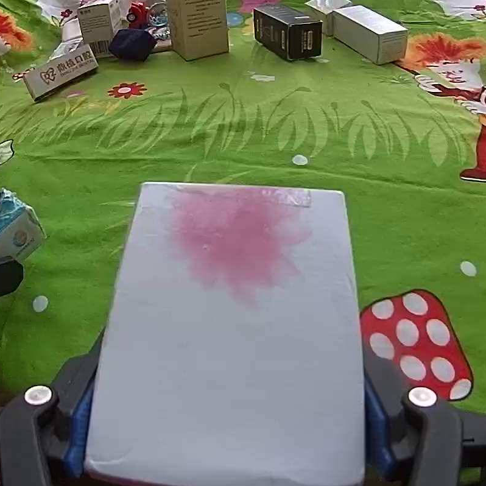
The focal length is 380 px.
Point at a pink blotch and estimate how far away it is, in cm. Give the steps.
Pixel: (236, 240)
Opposite edges: (175, 244), (295, 244)
Apparent span = 295 - 175 = 120 px
Physical span ≈ 3.3 cm
Distance = focal length * physical span / apparent span = 380 * 3.3 / 120 = 10.4 cm
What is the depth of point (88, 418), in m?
0.075
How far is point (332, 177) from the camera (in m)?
0.224
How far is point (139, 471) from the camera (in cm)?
6.7
